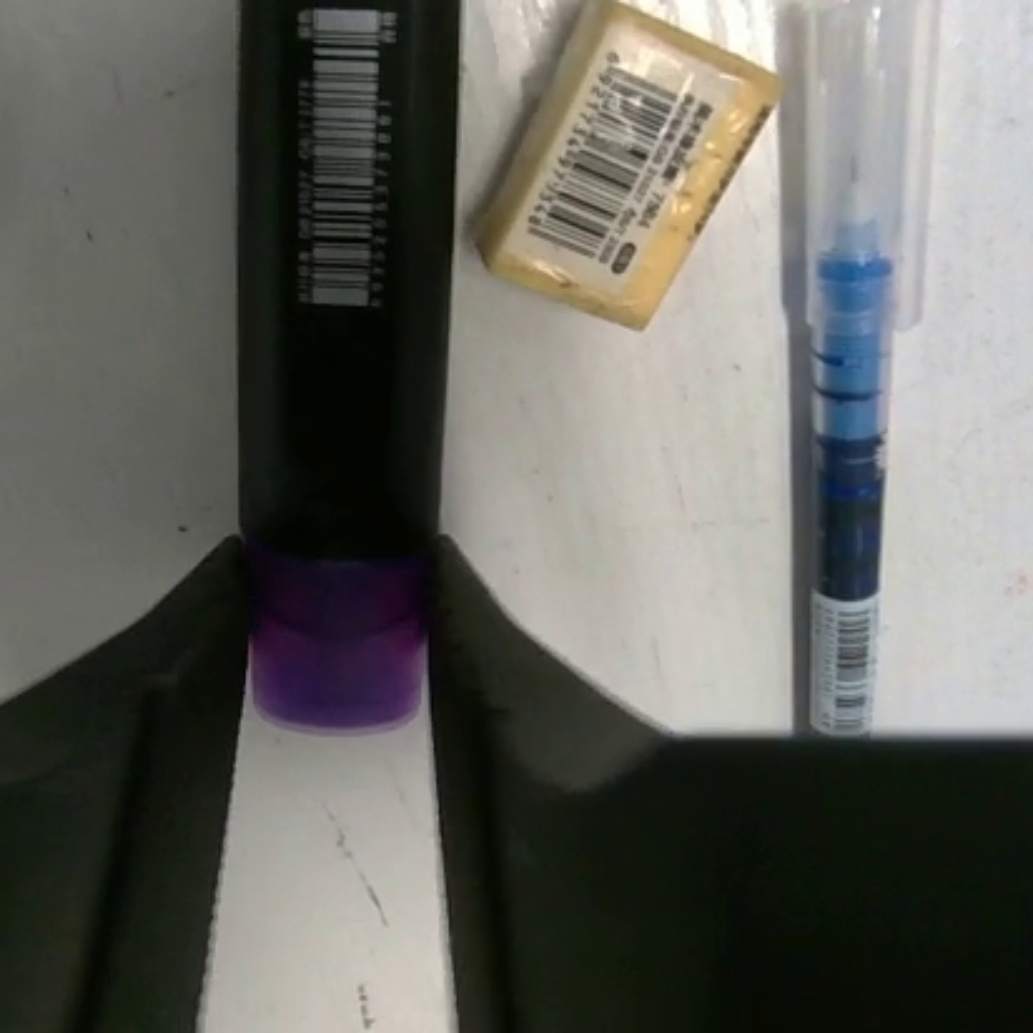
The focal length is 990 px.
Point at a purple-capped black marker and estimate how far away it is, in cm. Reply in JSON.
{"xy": [347, 26], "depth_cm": 10.3}
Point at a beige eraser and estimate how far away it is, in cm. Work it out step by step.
Pixel: (648, 119)
Edge pixels: (563, 300), (688, 34)
Span in the image = sqrt((688 - 563)^2 + (300 - 34)^2) = 294 px
True span: about 3.1 cm
Distance from the camera = focal length * true span / span in the image = 990 * 3.1 / 294 = 10.4 cm
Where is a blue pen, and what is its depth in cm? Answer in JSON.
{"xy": [866, 33], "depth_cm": 11.4}
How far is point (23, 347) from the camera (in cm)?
13.1
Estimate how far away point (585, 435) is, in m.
0.139
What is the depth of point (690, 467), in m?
0.142
